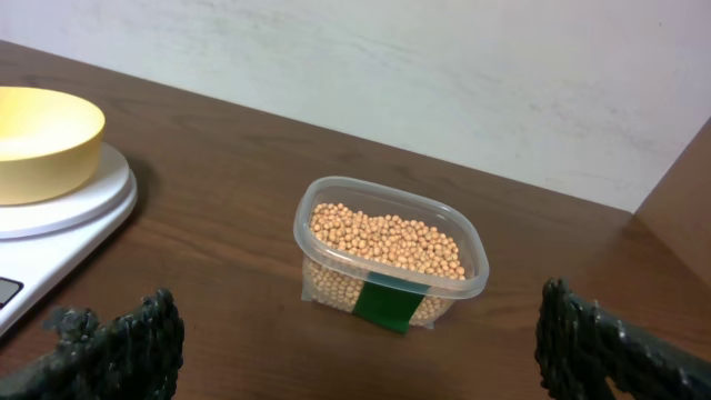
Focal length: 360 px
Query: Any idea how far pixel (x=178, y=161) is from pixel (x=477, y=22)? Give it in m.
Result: 0.454 meters
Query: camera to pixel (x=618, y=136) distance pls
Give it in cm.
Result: Its depth is about 60.9 centimeters.
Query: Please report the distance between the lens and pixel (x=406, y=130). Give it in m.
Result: Estimated at 0.615 meters.
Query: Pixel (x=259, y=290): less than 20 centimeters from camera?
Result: no
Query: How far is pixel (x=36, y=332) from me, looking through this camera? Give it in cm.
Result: 22.9 centimeters.
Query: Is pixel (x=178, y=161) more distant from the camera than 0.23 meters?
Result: yes
